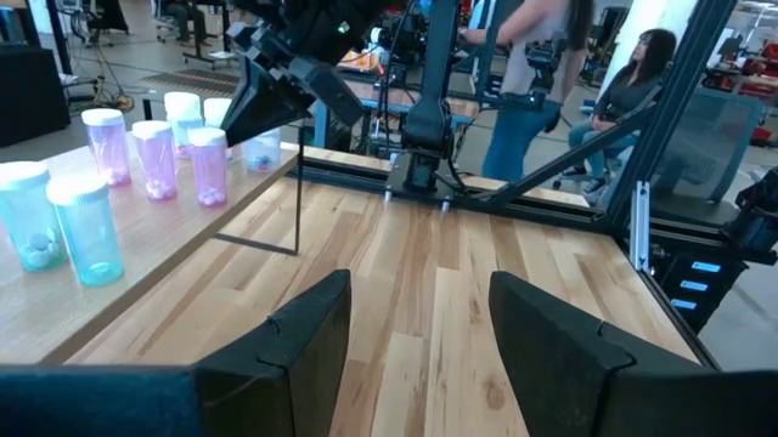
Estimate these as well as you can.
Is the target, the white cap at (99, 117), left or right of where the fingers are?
Left
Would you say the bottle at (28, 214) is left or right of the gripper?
Left
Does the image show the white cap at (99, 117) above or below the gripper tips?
Above
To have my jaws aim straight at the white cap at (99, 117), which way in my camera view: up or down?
Up
